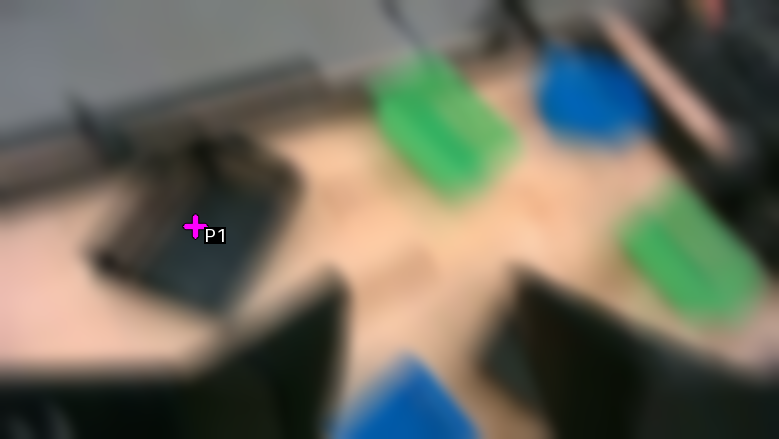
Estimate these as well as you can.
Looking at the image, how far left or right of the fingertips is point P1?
20.0 centimeters left

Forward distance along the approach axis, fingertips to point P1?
25.4 centimeters

